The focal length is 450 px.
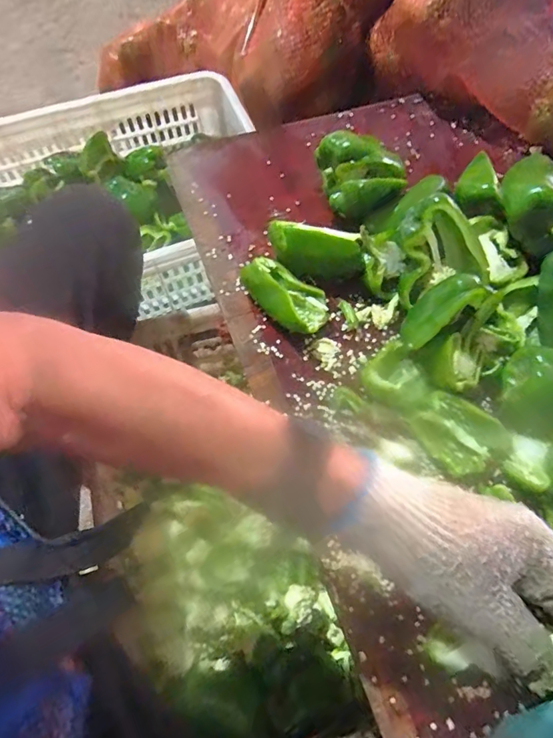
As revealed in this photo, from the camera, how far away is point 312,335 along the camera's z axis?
0.481 metres

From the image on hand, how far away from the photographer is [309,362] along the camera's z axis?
1.550 feet

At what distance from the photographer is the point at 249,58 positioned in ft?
2.690

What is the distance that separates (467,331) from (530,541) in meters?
0.252

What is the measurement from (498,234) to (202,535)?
1.560 feet

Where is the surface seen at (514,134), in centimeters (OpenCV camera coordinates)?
(32.0, -31.4, 60.0)

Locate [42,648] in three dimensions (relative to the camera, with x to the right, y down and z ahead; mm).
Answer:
(-161, 192, 307)

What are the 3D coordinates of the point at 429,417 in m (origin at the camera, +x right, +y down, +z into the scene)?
(0.147, 0.046, 0.428)

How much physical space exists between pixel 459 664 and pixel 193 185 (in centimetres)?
55.2

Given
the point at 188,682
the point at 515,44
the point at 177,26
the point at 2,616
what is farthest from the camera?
the point at 177,26

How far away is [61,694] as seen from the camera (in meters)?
0.303

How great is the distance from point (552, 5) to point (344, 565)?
0.672 meters

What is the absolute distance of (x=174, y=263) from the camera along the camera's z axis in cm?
64.7

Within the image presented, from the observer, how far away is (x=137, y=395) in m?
0.233

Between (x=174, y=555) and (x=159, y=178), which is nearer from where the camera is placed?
(x=174, y=555)

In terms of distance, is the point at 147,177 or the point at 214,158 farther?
the point at 147,177

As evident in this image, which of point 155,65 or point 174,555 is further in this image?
point 155,65

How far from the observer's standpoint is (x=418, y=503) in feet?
0.774

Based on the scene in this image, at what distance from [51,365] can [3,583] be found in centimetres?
18.9

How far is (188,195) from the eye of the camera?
0.566 m

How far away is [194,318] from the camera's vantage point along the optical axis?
22.60 inches

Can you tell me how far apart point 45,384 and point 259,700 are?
445 mm

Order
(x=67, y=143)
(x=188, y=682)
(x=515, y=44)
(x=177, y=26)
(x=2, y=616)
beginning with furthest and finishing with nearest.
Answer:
(x=177, y=26) > (x=67, y=143) > (x=515, y=44) > (x=188, y=682) > (x=2, y=616)
